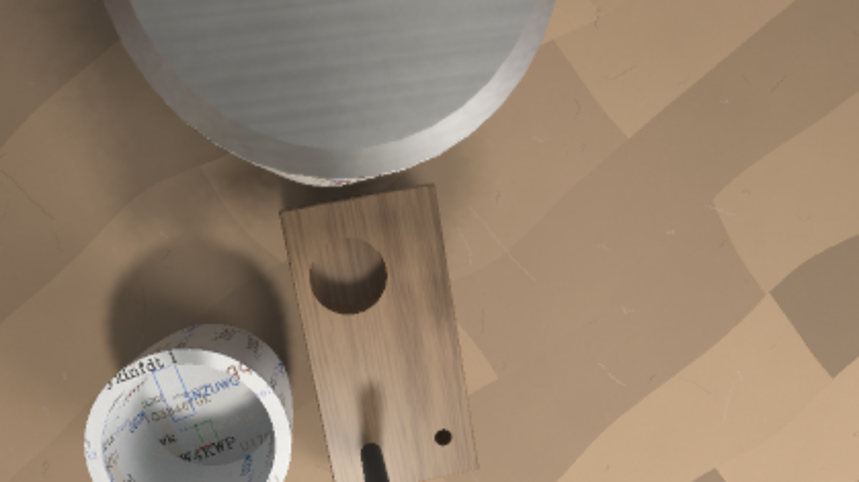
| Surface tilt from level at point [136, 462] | 88° |
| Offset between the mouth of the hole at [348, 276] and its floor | 0.5 in |
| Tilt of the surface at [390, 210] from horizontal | 0° |
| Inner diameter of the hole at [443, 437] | 0.2 in |
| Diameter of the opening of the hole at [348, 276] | 1.0 in |
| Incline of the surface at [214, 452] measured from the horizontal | 0° |
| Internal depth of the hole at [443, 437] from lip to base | 0.4 in |
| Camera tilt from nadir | 12° |
